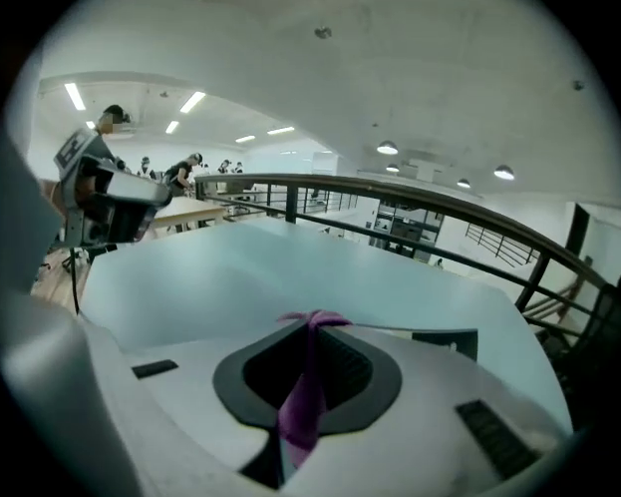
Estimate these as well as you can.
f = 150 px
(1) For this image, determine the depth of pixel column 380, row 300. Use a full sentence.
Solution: Pixel column 380, row 300 lies at roughly 1.0 ft from the camera.
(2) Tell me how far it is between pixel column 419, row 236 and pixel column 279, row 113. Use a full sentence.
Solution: The distance of pixel column 419, row 236 from pixel column 279, row 113 is about 23.2 ft.
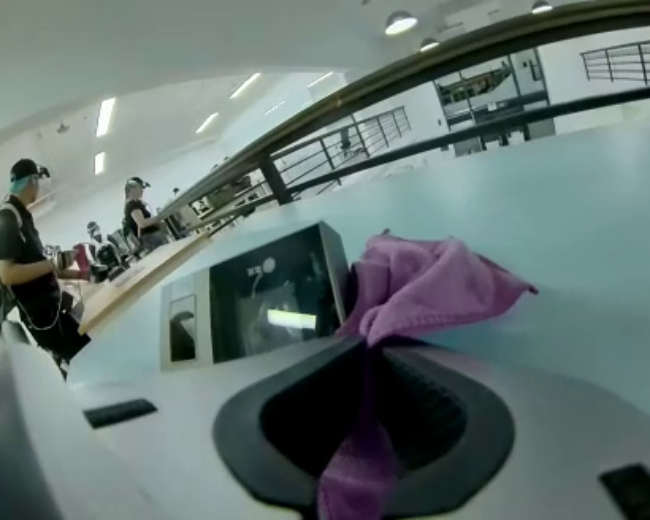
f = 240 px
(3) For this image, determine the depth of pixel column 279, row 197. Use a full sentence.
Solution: Pixel column 279, row 197 lies at roughly 3.2 ft from the camera.
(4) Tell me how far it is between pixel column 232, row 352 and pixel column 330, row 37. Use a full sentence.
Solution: The distance of pixel column 232, row 352 from pixel column 330, row 37 is about 15.7 ft.
